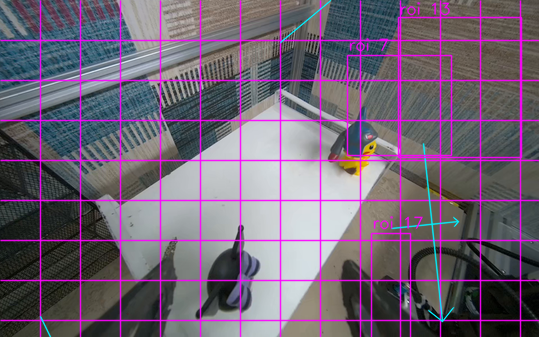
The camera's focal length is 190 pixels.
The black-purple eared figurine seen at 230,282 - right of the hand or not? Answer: No.
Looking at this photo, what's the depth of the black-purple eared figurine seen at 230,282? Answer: 12 centimetres.
